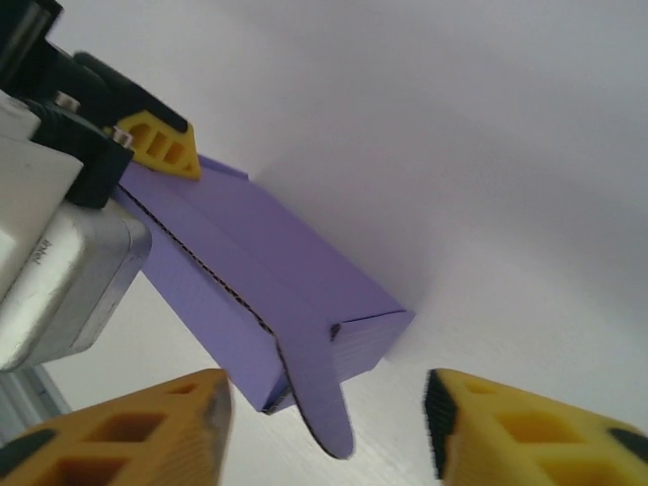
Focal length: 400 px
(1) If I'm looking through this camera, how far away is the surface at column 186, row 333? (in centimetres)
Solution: Approximately 28.8 centimetres
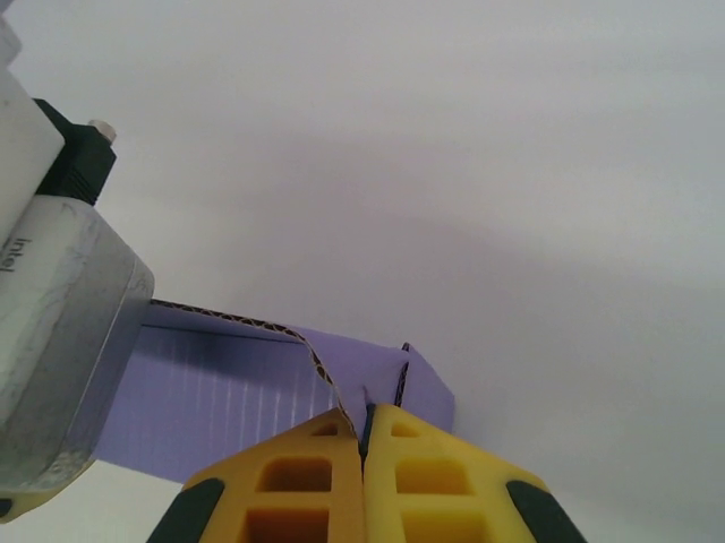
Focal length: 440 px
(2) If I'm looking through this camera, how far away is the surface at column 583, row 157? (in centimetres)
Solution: Approximately 22.8 centimetres
